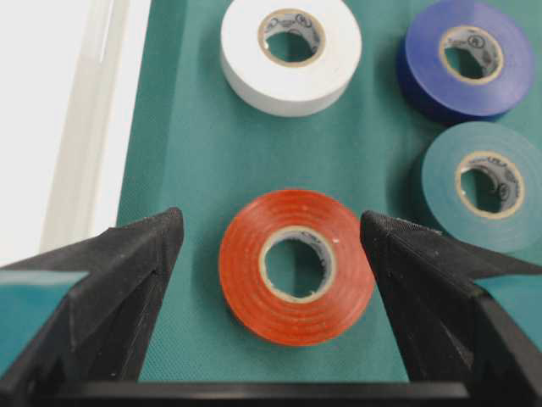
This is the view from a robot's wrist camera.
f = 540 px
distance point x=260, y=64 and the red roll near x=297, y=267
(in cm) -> My estimate is 10.6 centimetres.
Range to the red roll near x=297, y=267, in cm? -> About 26.7 centimetres.
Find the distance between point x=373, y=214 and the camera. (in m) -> Approximately 0.163 metres.
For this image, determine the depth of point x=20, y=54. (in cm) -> 28.1 centimetres.
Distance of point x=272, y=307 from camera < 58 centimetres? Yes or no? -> yes
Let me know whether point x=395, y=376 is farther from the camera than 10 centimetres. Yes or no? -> yes
